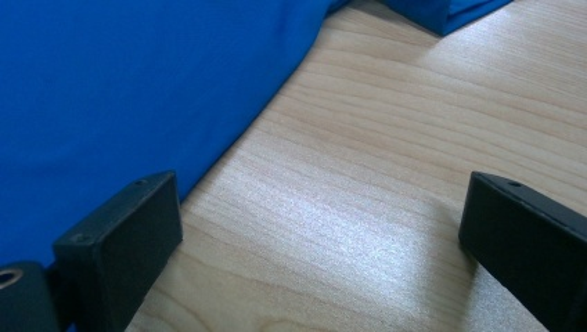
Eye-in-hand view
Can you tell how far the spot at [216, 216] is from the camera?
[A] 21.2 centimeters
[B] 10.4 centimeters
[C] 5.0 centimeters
B
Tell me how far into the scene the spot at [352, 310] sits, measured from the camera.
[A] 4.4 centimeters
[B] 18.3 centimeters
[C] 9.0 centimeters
C
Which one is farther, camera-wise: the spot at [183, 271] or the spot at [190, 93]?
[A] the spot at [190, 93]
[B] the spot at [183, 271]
A
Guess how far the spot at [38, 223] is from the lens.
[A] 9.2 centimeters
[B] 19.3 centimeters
A
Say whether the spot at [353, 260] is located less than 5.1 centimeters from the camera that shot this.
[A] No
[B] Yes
A
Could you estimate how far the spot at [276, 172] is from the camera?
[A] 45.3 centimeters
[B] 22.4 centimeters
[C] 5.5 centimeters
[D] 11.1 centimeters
D
